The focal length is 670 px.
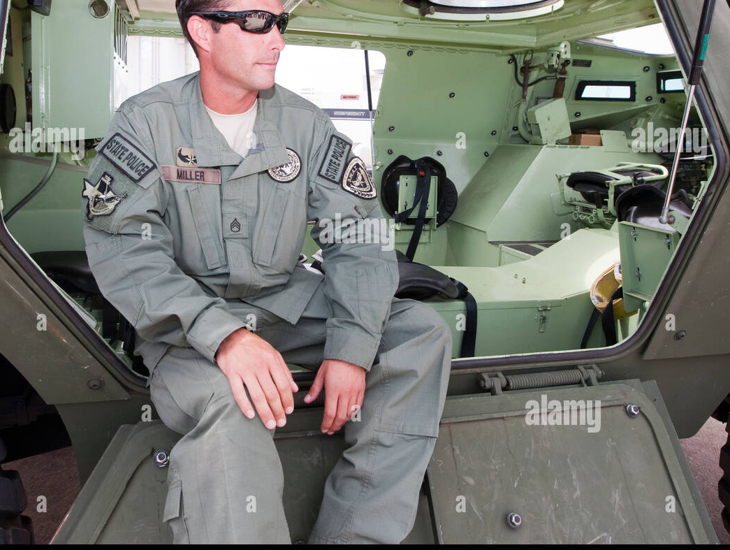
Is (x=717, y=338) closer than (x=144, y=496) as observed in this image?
No

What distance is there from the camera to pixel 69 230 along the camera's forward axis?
2354 mm

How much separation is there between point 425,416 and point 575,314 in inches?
51.4

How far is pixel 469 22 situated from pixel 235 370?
100 inches

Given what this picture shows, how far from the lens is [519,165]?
12.8ft

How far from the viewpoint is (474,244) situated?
12.8 feet

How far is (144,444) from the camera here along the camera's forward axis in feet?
5.18

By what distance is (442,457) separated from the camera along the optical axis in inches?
67.1

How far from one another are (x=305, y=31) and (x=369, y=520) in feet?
8.45

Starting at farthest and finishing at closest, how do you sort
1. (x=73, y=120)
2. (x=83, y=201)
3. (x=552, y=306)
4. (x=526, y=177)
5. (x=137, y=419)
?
(x=526, y=177) > (x=552, y=306) > (x=73, y=120) > (x=137, y=419) > (x=83, y=201)

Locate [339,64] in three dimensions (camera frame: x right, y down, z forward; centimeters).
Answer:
(-17, -144, 452)

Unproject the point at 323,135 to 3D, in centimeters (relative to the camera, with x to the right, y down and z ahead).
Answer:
(-11, -36, 169)

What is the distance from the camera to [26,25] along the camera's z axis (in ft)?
6.58

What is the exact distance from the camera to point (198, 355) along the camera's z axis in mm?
1414

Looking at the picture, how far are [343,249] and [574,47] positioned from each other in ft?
9.61

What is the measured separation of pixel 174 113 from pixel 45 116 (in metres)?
0.65

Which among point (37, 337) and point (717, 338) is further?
point (717, 338)

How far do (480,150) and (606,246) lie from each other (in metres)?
1.50

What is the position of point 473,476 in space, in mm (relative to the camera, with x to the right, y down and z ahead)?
(273, 508, 1694)

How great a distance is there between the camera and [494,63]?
389 cm

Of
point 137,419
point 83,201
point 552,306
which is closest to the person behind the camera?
point 83,201

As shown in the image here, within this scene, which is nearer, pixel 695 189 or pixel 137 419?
pixel 137 419

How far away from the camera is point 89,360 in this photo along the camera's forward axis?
1.53 meters
